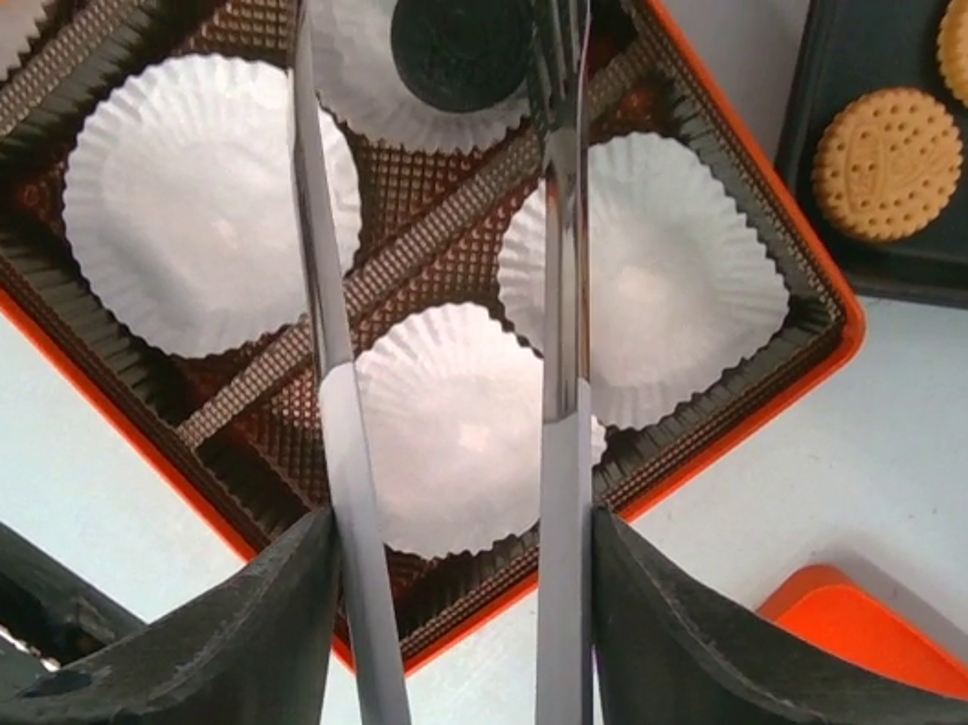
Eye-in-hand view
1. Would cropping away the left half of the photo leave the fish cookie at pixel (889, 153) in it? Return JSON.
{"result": "yes"}
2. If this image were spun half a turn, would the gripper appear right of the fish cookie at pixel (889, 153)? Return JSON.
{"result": "yes"}
